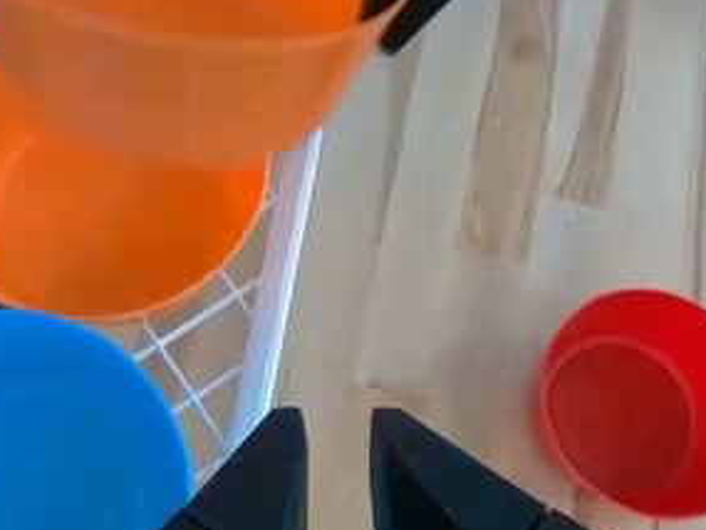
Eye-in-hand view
Operator: Could you check if the spot at pixel (x=400, y=380) is closer to the camera than 0.2 meters?
(A) No (B) Yes
Robot: (A)
Operator: farther from camera: the orange bowl at (x=85, y=209) or the spot at pixel (x=434, y=486)?
(A) the spot at pixel (x=434, y=486) (B) the orange bowl at (x=85, y=209)
Robot: (B)
Operator: nearer the camera? the spot at pixel (x=16, y=479) or the spot at pixel (x=251, y=142)
(A) the spot at pixel (x=16, y=479) (B) the spot at pixel (x=251, y=142)
Robot: (B)
Operator: Need to know if the spot at pixel (x=127, y=444) is further from the camera than the spot at pixel (x=107, y=246).
(A) No (B) Yes
Robot: (A)
Operator: How far away does the spot at pixel (x=48, y=481) sit from the point where this was shot?
(A) 0.892 meters (B) 0.475 meters (C) 1.673 meters (D) 0.253 meters
Robot: (D)
